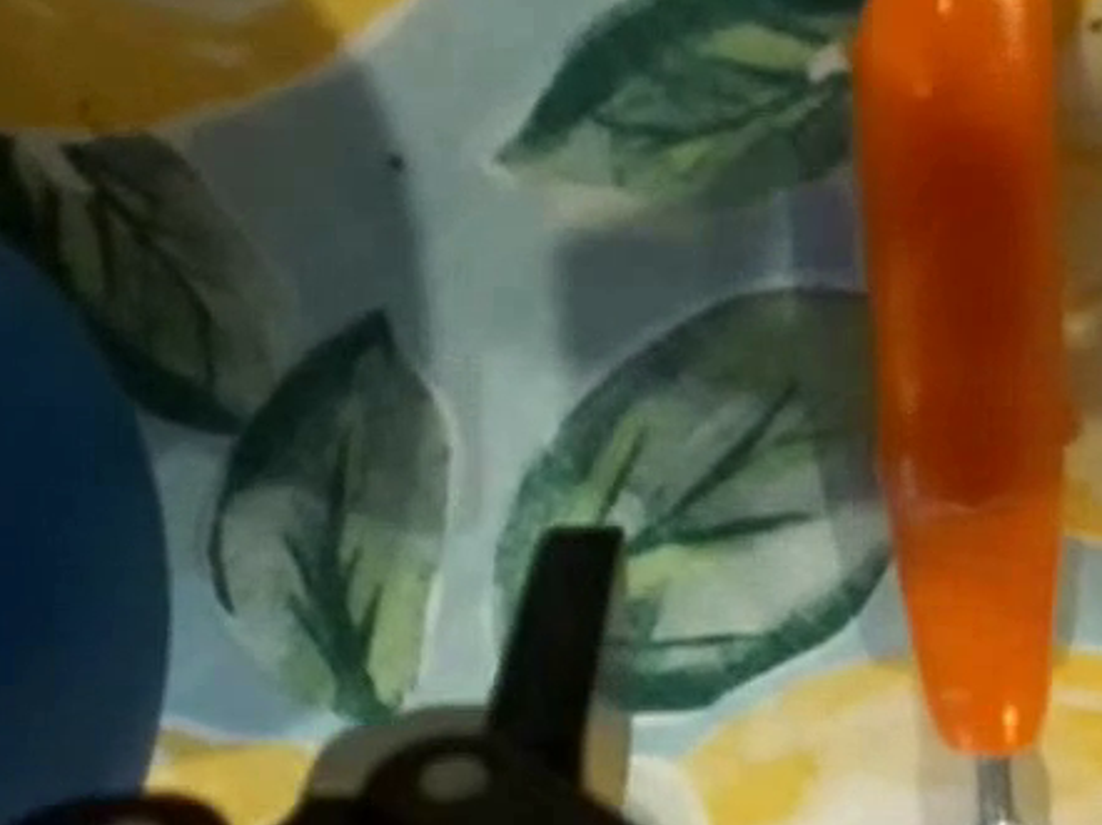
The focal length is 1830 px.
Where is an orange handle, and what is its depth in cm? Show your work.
Pixel: (956, 105)
Endpoints: (860, 195), (1057, 186)
Size in pixels = √((1057 - 860)² + (195 - 186)²) = 197 px
Physical size ≈ 1.8 cm
Depth = focal length × physical size / size in pixels = 1830 × 1.8 / 197 = 16.7 cm
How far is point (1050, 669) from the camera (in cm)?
19.5
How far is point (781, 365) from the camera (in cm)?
17.8
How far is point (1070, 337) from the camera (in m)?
0.178
